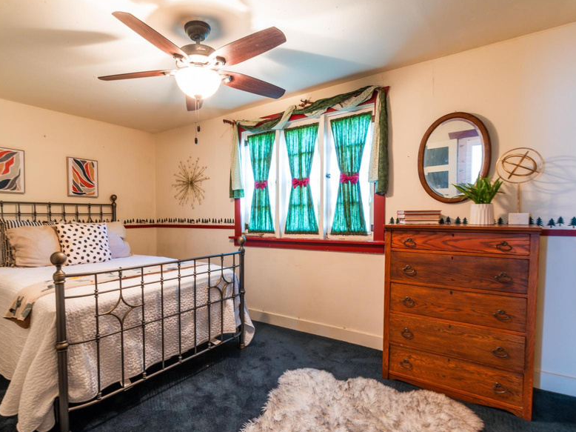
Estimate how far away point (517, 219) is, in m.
2.000
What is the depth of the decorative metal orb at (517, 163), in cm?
217.0
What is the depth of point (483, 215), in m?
2.064
